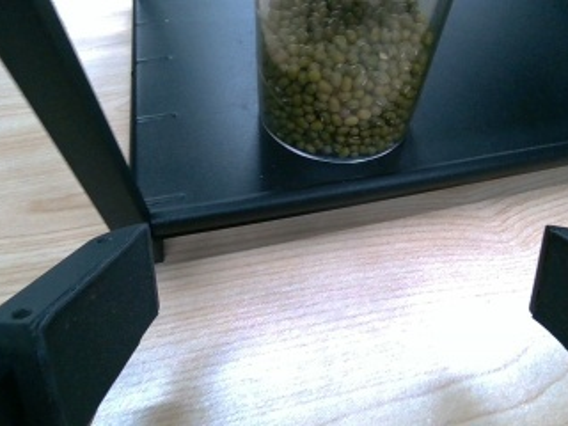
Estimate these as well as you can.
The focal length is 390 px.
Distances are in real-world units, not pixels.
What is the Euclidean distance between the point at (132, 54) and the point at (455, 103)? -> 15.9 centimetres
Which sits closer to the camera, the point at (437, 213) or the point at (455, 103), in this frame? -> The point at (437, 213)
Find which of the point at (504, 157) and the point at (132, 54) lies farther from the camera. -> The point at (132, 54)
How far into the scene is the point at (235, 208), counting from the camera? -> 12.8 centimetres
